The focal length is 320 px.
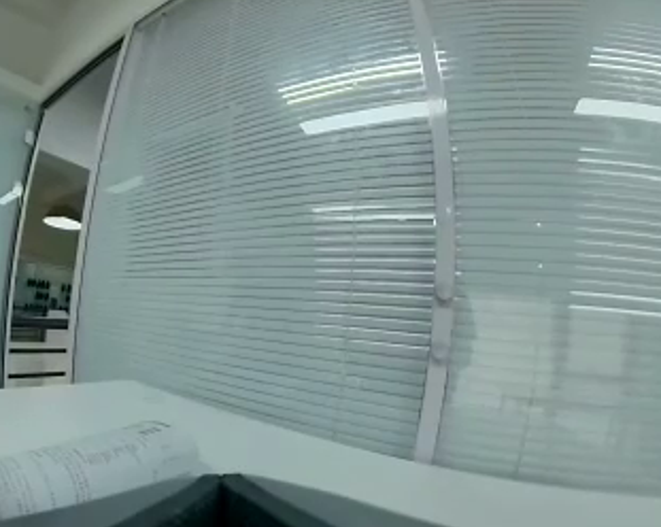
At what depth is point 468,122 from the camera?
62.6 centimetres

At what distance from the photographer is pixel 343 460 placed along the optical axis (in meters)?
0.455

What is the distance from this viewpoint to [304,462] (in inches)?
16.75

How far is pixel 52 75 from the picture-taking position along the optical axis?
136.9 centimetres

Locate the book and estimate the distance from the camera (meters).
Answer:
(69, 472), 0.165 meters

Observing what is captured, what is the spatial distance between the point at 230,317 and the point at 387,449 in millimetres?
424

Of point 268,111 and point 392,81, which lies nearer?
point 392,81

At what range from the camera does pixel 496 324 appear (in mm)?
537

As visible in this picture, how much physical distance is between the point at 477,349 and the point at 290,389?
1.146ft

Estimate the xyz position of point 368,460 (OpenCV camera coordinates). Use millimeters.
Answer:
(78, 306, 471)

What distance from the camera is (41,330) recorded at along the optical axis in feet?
5.165

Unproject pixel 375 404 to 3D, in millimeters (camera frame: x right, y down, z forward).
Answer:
(90, 248, 562)

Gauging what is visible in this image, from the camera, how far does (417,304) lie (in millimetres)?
585

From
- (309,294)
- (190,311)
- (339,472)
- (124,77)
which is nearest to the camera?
(339,472)

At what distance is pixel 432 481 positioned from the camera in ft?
1.392

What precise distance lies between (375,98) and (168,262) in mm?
633

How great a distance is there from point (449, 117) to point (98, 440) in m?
0.761
